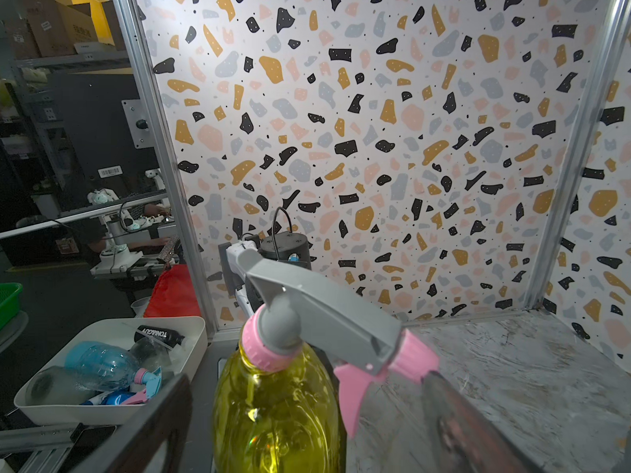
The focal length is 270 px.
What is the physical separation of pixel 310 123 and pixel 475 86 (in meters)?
0.402

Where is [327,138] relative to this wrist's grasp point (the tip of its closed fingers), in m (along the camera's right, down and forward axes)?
(0.030, -0.279, 0.568)

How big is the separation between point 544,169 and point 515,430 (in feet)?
1.948

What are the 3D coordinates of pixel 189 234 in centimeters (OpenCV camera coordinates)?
(-33.4, -0.4, 68.9)

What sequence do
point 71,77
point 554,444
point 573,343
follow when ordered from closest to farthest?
point 554,444 < point 71,77 < point 573,343

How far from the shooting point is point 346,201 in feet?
2.379

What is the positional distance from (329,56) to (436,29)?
0.796 feet

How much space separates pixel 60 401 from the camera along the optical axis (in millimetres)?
597

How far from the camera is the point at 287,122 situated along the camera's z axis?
25.19 inches

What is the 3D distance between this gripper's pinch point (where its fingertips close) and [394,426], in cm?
57.3

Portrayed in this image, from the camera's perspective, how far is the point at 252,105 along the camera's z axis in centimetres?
61.8

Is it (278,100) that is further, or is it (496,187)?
(496,187)

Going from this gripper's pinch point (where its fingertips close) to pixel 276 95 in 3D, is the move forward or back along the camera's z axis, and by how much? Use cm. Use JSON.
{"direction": "forward", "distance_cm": 52.2}

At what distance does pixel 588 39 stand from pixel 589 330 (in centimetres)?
66.1

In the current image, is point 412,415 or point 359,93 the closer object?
point 412,415

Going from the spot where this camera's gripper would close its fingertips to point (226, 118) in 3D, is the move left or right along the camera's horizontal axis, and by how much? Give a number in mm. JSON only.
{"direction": "left", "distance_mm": 210}

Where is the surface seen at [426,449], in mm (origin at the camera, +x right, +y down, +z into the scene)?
(208, 376, 510)

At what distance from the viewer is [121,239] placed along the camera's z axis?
0.726 metres

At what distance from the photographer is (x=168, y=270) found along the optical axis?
79.8 centimetres

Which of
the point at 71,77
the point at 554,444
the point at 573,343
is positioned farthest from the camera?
the point at 573,343

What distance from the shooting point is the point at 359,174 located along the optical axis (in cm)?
70.3

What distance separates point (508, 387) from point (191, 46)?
0.989 metres

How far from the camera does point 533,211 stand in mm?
767

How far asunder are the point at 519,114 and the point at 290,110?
0.566 metres

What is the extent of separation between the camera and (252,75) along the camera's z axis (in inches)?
23.48

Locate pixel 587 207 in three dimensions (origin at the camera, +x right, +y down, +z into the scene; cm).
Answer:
(69.3, -7.0, 69.8)

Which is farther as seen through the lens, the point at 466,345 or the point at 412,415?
the point at 466,345
